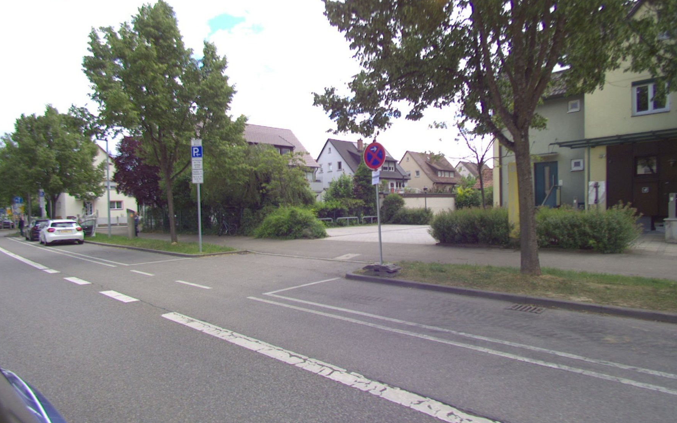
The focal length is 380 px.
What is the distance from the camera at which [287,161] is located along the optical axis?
60.7ft

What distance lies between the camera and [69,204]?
51519 mm

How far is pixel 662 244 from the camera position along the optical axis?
10736mm

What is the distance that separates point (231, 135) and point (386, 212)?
13494 millimetres

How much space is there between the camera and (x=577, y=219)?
34.0 feet

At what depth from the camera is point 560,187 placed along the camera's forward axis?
716 inches

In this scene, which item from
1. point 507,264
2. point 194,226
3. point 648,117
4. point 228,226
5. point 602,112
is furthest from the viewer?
point 194,226

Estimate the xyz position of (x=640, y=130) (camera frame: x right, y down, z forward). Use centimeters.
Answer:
(1199, -313, 1512)

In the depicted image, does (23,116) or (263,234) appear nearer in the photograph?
(263,234)

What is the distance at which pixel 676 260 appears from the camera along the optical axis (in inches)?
324

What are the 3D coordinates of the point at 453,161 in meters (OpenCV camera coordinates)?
(3.51, -1.48, 11.66)

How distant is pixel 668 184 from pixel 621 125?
285cm

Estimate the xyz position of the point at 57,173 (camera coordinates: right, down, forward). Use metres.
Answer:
(-28.23, -3.72, 38.55)

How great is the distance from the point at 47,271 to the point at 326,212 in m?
15.6

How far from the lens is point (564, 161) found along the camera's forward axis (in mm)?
18140

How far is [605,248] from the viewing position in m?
9.62

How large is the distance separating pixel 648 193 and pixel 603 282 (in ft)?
37.6

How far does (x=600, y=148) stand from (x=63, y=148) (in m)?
41.0

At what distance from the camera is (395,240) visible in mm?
14769

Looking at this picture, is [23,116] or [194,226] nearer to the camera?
[194,226]

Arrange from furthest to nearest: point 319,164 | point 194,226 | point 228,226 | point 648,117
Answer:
point 319,164 → point 194,226 → point 228,226 → point 648,117

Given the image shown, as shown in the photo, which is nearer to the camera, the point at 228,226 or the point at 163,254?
the point at 163,254

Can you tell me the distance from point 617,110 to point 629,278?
39.5ft
